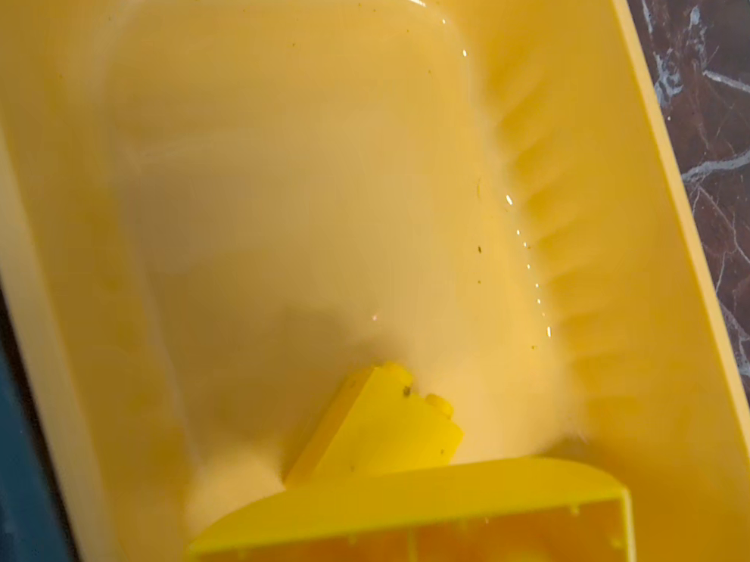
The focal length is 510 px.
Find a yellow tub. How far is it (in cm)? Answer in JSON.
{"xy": [312, 125], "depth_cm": 17.5}
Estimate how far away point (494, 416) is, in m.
0.193
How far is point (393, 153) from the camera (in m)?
0.189
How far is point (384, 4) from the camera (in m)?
0.190
